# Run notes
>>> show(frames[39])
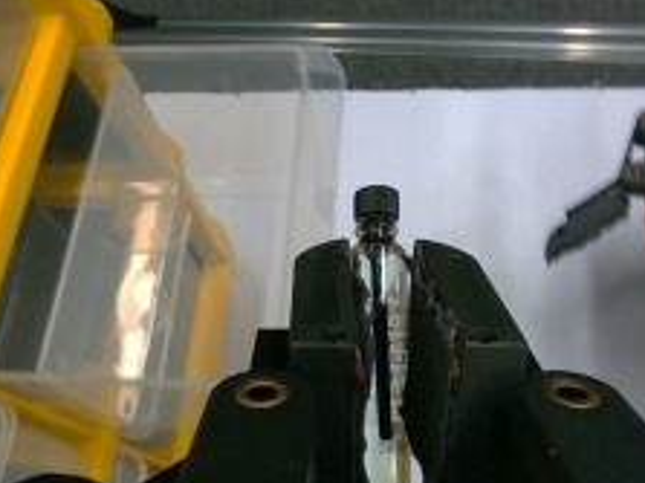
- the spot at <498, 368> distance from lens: 7.5 cm.
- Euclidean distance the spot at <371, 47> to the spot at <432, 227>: 94.0 cm.
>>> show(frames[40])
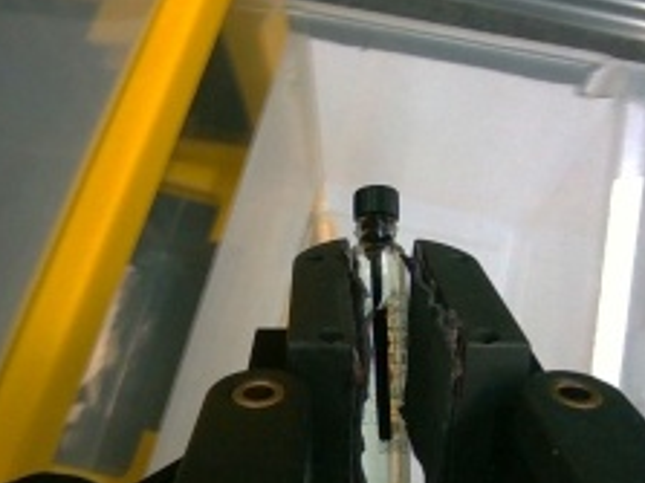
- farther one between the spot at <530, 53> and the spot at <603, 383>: The spot at <530, 53>.
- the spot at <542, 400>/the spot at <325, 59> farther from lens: The spot at <325, 59>.
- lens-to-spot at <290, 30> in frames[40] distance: 14.0 cm.
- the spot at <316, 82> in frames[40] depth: 15.7 cm.
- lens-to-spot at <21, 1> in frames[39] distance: 20.3 cm.
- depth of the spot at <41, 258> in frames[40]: 9.8 cm.
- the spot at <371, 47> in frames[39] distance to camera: 126.3 cm.
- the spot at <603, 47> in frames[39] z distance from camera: 120.3 cm.
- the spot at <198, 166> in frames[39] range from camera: 29.2 cm.
